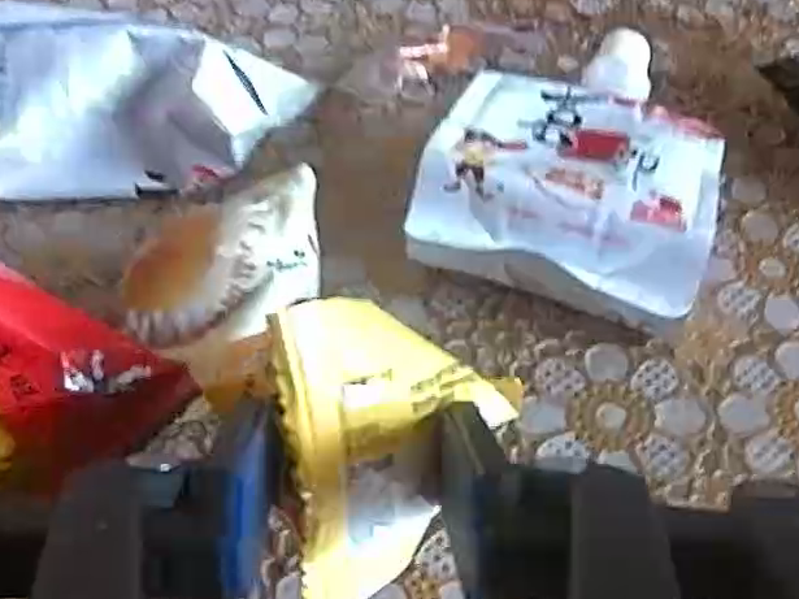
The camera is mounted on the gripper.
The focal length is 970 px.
Prompt: If rows were numbered upward starting from the bottom edge, which of the small yellow packet at (368, 403) or the white pouch would be in a lower-numbered row?
[a] the small yellow packet
[b] the white pouch
Response: a

Prompt: To find the white pouch in the image after spotting the wrapped bun, should I look right or left?
[a] left
[b] right
Response: b

Prompt: Which side of the frame should the arm head for if it wants to avoid the white foil bag at (108, 104): left or right?
[a] right
[b] left
Response: a

Prompt: If the image were flipped only top to bottom, which side of the white pouch would the small yellow packet at (368, 403) be on, right or left?
[a] left
[b] right
Response: a

Prompt: If the small yellow packet at (368, 403) were mistakenly moved to exactly where the wrapped bun is, would it shift to the right or left?
[a] right
[b] left
Response: b

Prompt: Reading the picture as a north-up map, is the wrapped bun further north than the small yellow packet at (368, 403)?
[a] no
[b] yes
Response: b

